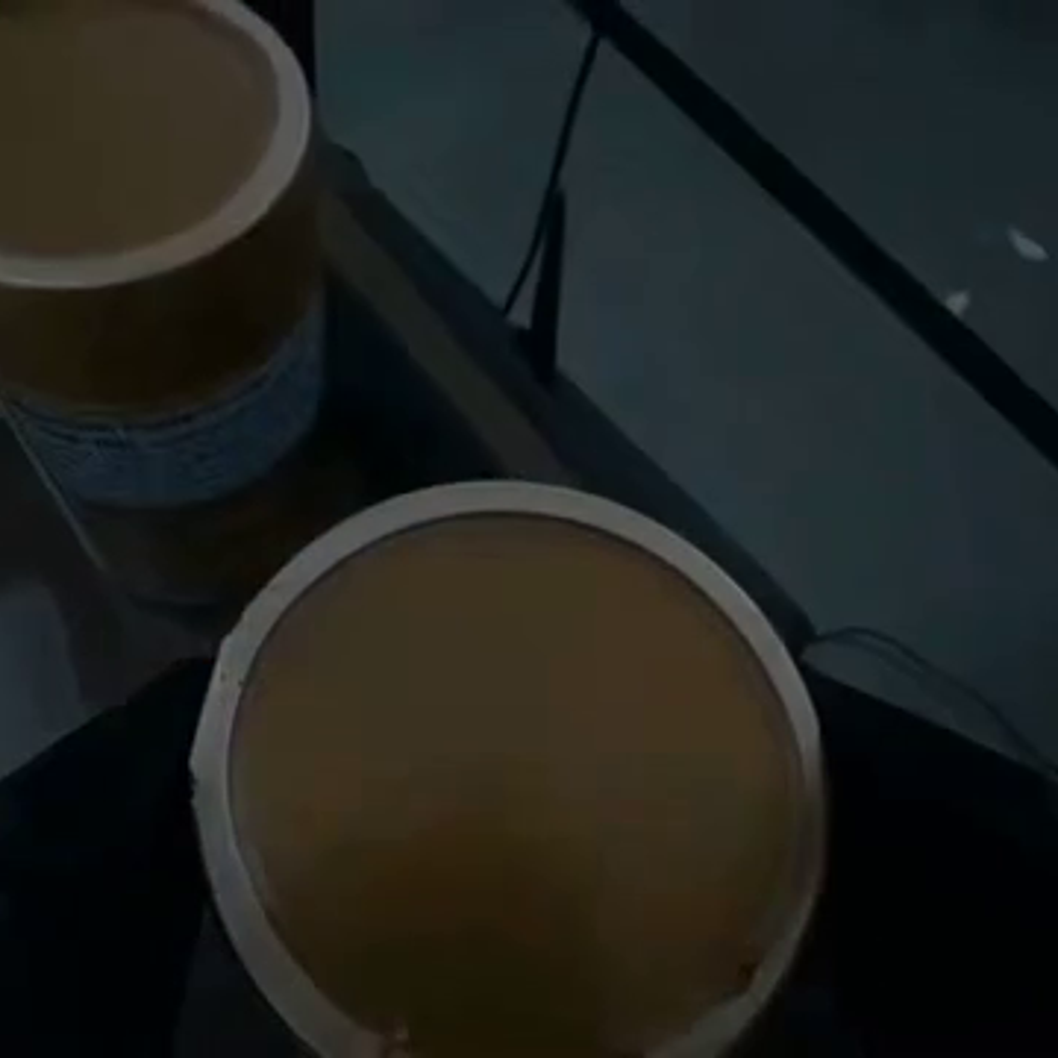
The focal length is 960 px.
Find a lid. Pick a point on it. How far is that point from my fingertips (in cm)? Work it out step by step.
Where the fingertips would meet: pixel (508, 700), depth ≈ 10.9 cm
Lid: pixel (509, 745), depth ≈ 9.0 cm
Ahead = object depth - fingertip depth = 9.0 - 10.9 = -1.9 cm
Right of the fingertips ≈ -0.2 cm
Down from the fingertips ≈ 0.1 cm
Distance = √(ahead² + right² + down²) = √((-1.9)² + (-0.2)² + 0.1²) = 1.9 cm
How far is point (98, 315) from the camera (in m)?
0.119
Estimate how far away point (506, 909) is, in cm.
8.4
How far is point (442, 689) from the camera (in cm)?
9.1
